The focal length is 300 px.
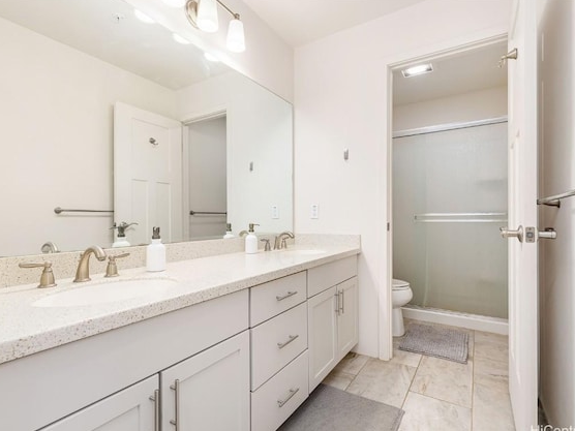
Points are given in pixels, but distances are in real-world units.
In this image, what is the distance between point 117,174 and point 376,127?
5.27ft

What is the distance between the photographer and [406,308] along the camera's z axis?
2.98 metres

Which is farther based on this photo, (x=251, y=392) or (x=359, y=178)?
(x=359, y=178)

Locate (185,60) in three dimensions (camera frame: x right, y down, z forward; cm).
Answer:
(-54, -82, 159)

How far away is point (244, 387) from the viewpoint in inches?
41.8

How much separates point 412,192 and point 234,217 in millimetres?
2097

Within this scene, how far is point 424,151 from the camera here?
10.2 ft

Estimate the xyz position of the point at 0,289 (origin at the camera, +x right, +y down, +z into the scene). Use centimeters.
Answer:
(-89, 23, 92)

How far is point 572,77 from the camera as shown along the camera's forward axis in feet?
3.26

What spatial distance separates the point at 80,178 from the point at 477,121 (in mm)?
3192

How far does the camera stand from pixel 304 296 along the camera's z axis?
1449 mm

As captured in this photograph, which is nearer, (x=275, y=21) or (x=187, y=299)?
(x=187, y=299)

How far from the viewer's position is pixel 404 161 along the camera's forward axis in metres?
3.22

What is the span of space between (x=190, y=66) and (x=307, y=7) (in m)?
0.92

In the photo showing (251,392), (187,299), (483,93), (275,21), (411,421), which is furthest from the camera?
(483,93)

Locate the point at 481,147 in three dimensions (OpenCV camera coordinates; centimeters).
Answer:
(183, -65, 286)

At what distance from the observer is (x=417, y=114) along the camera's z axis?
3316 millimetres

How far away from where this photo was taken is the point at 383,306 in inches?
81.5

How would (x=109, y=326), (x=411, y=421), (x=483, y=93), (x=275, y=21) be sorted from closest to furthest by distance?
(x=109, y=326) → (x=411, y=421) → (x=275, y=21) → (x=483, y=93)

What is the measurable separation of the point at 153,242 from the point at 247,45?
1.45m

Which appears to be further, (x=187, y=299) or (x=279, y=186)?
(x=279, y=186)

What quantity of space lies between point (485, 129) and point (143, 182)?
2981mm

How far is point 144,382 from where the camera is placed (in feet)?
2.47
